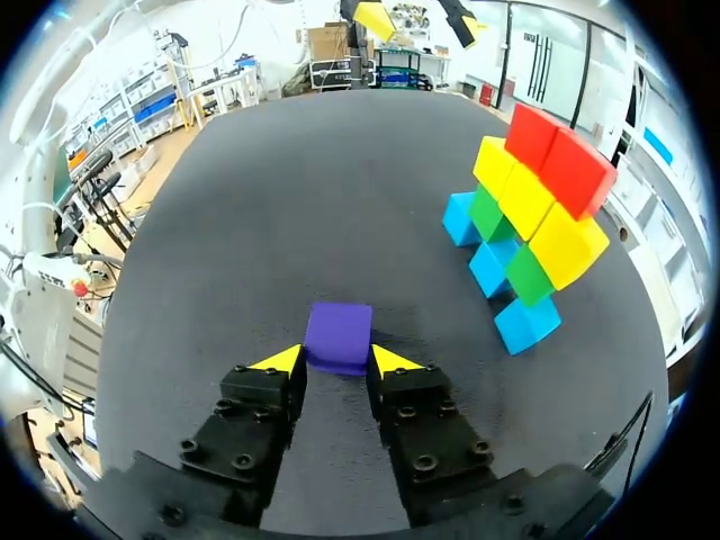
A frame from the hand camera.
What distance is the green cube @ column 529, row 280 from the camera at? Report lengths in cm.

around 9.9 cm

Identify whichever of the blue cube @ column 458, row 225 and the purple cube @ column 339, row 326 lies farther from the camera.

the blue cube

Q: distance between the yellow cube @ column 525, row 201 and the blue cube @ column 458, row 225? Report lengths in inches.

around 3.0 in

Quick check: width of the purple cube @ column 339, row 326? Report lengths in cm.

around 2.7 cm

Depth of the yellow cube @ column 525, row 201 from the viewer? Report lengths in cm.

around 9.0 cm

